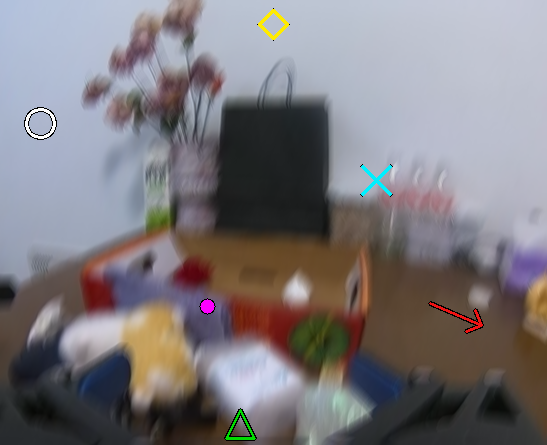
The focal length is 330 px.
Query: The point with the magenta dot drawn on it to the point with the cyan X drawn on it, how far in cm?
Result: 63.9
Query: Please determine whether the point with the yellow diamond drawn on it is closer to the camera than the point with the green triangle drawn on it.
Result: no
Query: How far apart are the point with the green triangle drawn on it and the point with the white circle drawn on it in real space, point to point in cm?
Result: 134.4
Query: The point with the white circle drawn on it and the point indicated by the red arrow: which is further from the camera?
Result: point with the white circle drawn on it
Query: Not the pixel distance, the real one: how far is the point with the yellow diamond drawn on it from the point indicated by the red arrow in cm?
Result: 82.2
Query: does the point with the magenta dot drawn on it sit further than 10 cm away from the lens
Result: yes
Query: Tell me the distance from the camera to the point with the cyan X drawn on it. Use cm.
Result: 80.2
